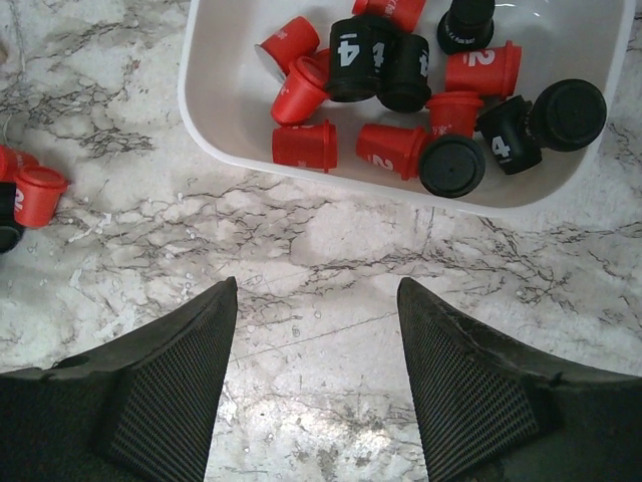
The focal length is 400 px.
Please find the distance between the black coffee capsule at (404,92) and the gripper's fingertips.
Options: 6.4 inches | 1.4 inches | 0.6 inches | 3.0 inches
6.4 inches
